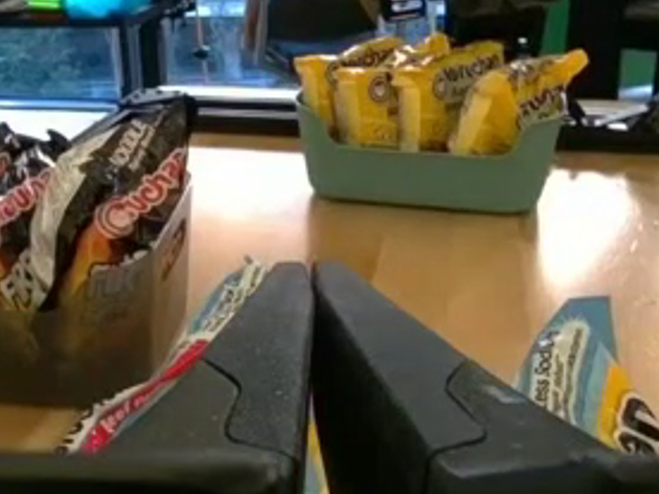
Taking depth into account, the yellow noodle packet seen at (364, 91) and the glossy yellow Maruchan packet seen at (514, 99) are 4.3 inches apart.
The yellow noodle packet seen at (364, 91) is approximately 1.8 inches in width.
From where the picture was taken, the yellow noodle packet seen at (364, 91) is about 23.3 inches away.
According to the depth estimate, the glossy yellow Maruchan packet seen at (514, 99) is 21.9 inches from the camera.
